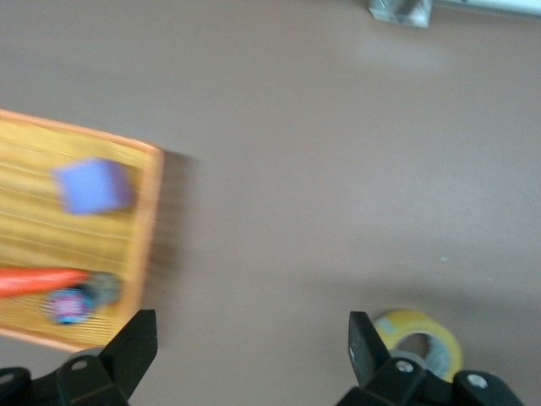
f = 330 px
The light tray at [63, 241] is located 42.6 centimeters from the end effector's fingertips.
